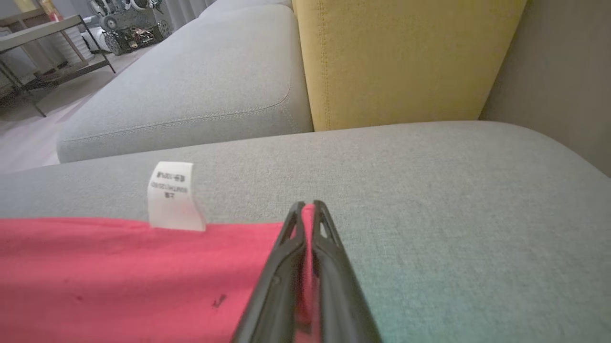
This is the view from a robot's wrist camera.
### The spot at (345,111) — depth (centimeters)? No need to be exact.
about 40 centimeters

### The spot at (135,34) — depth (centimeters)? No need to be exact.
about 243 centimeters

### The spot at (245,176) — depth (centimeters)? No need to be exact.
about 24 centimeters

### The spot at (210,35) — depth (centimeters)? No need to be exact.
about 74 centimeters

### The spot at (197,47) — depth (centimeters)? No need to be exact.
about 65 centimeters

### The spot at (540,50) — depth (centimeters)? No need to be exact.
about 30 centimeters

